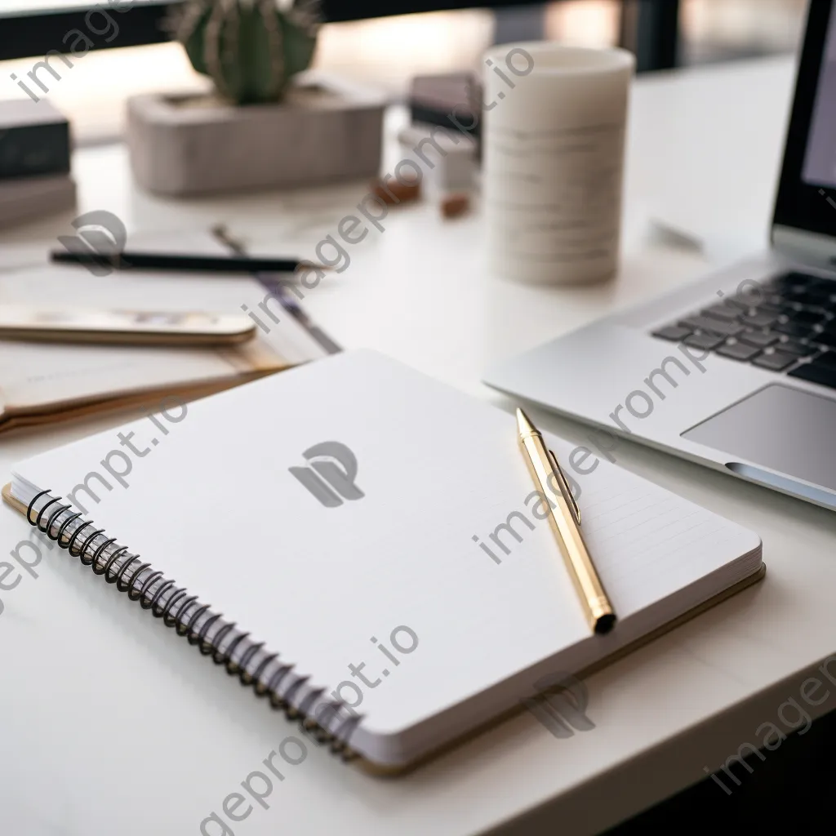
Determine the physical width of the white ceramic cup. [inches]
2.5
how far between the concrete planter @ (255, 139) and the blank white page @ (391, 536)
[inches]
15.3
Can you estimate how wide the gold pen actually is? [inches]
0.4
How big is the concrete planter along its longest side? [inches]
5.3
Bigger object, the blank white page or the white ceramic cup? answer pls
blank white page
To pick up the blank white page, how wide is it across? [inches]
5.0
